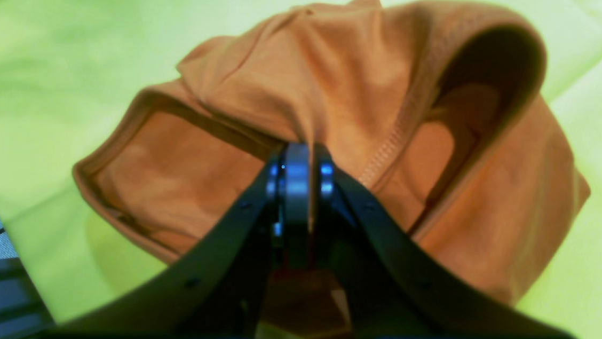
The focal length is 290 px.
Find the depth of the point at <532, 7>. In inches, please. roughly 7.8 in
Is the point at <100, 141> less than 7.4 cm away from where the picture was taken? no
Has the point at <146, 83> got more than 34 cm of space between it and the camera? no
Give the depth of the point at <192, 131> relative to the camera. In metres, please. roughly 0.147 m
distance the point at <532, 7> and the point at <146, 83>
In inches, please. roughly 10.4 in
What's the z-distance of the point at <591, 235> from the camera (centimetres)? roughly 18.2 cm
